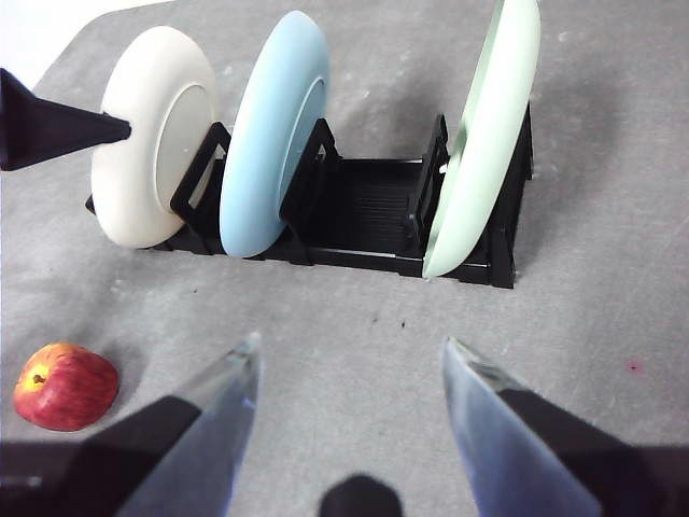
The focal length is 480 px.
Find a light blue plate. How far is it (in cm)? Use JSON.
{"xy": [283, 102], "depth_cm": 31.3}
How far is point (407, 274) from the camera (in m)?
0.405
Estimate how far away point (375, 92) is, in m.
0.548
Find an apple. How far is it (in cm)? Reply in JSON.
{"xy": [66, 388], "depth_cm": 39.4}
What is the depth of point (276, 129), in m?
0.313
